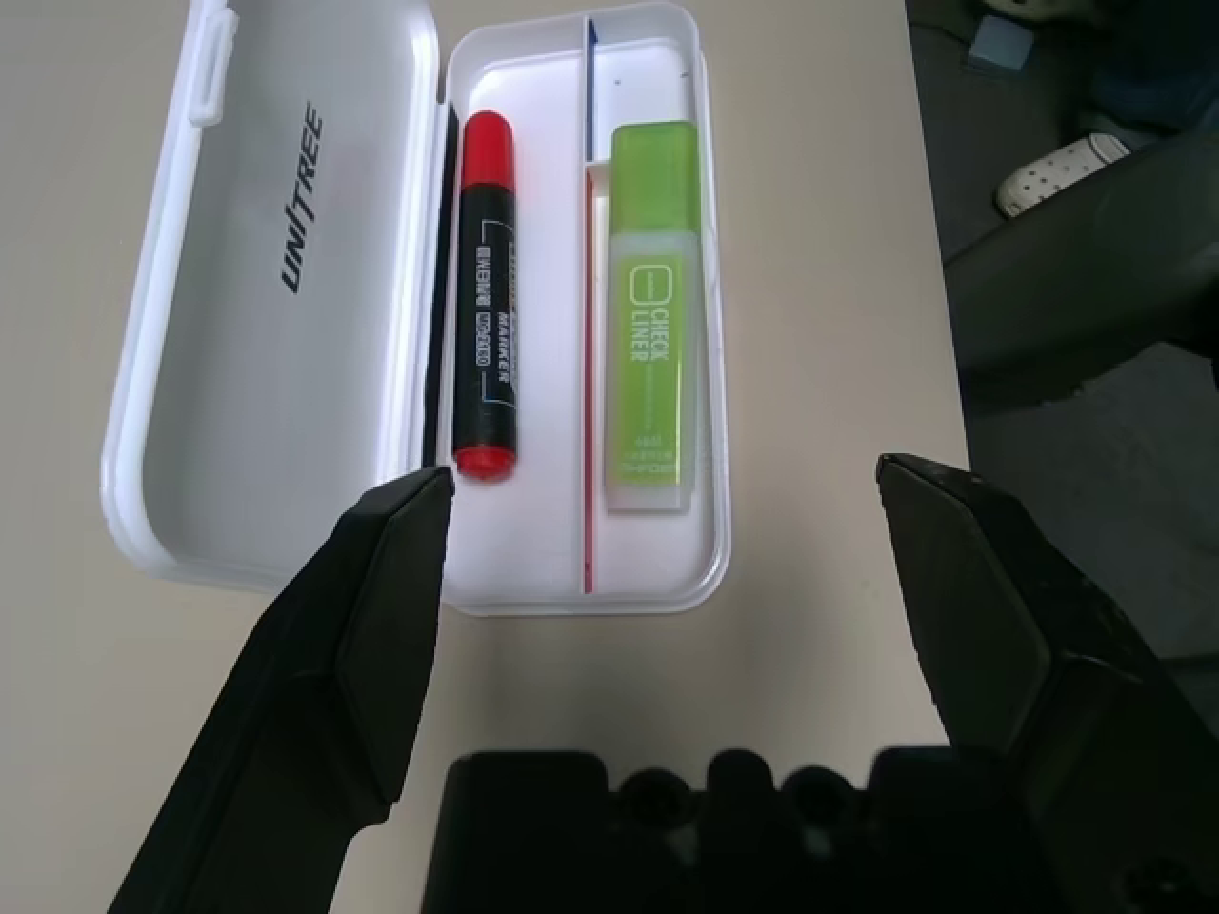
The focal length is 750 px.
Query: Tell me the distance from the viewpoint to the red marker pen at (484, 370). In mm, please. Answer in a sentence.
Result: In camera coordinates, the red marker pen at (484, 370) has a depth of 218 mm.
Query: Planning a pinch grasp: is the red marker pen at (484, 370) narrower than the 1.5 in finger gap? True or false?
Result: true
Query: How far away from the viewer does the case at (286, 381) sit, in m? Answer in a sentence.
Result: The estimated depth of the case at (286, 381) from the camera is 0.177 m.
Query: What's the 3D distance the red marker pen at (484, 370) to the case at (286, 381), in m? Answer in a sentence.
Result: Between the red marker pen at (484, 370) and the case at (286, 381), the distance is 0.058 m.
